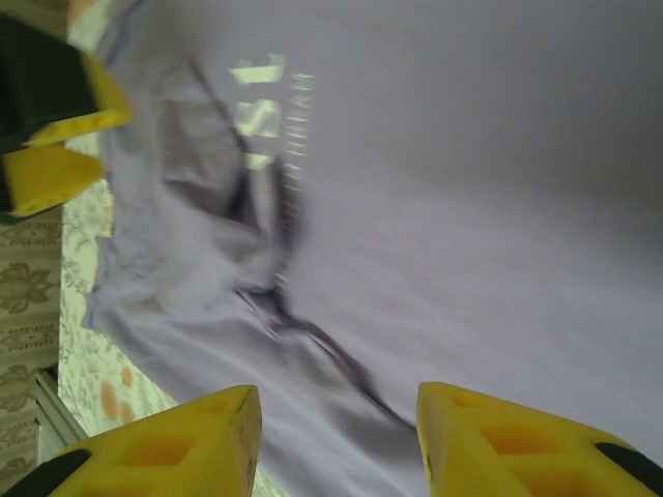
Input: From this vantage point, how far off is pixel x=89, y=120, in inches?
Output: 8.4 inches
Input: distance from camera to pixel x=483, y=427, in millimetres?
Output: 70 millimetres
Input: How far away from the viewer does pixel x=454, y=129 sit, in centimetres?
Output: 16.4 centimetres
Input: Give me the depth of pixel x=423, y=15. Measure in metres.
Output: 0.169 metres
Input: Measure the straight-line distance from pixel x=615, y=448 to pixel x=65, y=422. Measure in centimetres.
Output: 58.7 centimetres
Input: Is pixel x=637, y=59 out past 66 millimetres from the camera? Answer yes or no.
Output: yes
